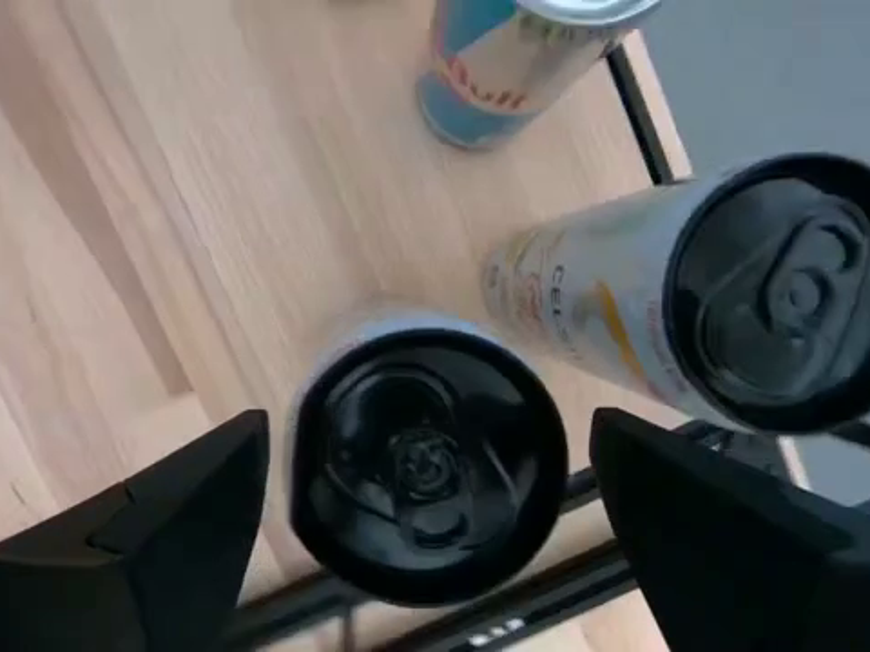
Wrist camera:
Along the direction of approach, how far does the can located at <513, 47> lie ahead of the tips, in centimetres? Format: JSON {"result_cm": 6.8}
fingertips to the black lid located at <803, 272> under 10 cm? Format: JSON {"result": true}
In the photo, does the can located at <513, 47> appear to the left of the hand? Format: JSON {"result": false}
